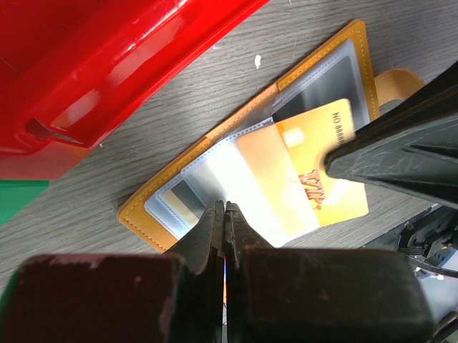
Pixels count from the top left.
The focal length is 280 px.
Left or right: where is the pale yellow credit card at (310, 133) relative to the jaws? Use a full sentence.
Compared with the jaws, the pale yellow credit card at (310, 133) is off to the right.
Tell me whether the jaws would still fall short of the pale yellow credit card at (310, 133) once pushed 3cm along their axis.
nope
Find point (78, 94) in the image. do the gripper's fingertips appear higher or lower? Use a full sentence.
In the image, the gripper's fingertips appear lower than point (78, 94).
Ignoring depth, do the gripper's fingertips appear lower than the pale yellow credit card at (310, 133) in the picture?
Yep.
